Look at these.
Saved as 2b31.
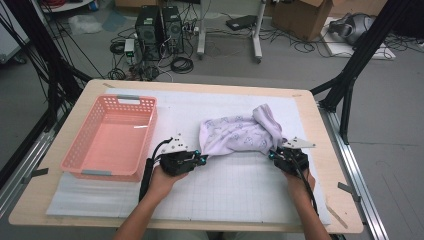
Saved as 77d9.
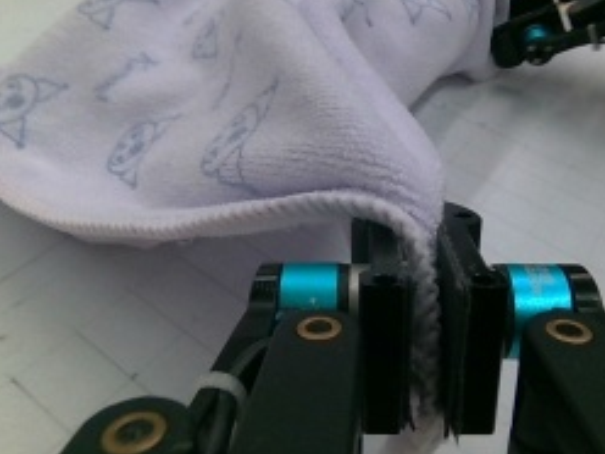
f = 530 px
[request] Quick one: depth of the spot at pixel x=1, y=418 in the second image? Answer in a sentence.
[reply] It's roughly 0.142 metres from the lens.
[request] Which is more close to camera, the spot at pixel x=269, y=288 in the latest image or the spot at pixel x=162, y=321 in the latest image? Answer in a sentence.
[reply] The spot at pixel x=269, y=288 in the latest image is the nearer one.
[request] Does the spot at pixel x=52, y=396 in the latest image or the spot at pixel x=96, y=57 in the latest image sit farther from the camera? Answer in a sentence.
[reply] I think the spot at pixel x=96, y=57 in the latest image.
